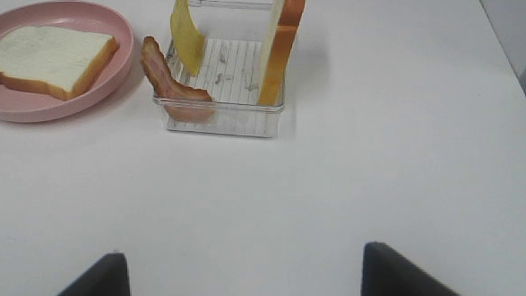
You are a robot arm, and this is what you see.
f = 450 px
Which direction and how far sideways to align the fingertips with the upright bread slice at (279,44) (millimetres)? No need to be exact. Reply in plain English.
Around 45 millimeters right.
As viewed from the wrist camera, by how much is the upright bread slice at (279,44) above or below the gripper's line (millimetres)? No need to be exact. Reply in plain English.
24 millimeters up in the wrist view.
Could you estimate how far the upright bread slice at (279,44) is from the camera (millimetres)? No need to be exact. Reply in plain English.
The depth is 430 millimeters.
